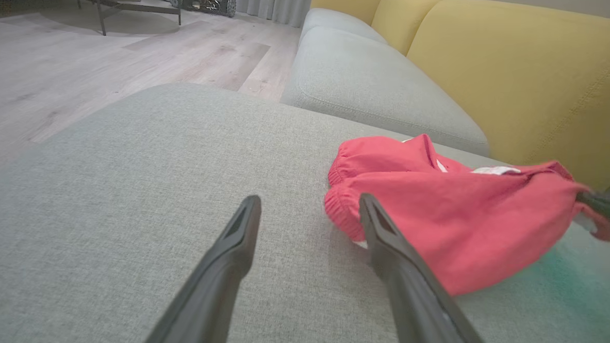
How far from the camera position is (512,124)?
2.146 feet

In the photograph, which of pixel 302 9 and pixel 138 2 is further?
pixel 302 9

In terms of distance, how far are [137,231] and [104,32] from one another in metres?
1.946

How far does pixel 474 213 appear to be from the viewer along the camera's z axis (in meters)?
0.212

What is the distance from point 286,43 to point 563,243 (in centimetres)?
264.3

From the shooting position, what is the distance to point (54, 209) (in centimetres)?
18.5

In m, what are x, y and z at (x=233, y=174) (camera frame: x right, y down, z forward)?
(-0.070, 0.003, 0.250)

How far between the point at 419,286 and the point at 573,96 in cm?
75.3

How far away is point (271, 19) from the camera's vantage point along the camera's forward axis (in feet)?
10.933

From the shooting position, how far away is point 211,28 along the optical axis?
2.261m

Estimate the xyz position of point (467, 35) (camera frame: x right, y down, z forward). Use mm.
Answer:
(620, -519, 944)

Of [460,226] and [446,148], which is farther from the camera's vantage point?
[446,148]

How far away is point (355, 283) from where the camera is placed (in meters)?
0.185

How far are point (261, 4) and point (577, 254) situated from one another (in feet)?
12.532

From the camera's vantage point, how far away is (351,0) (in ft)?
8.077

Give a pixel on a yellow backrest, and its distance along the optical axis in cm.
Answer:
(519,71), 67.0 cm

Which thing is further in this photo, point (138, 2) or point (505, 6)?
point (138, 2)

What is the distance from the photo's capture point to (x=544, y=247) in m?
0.192
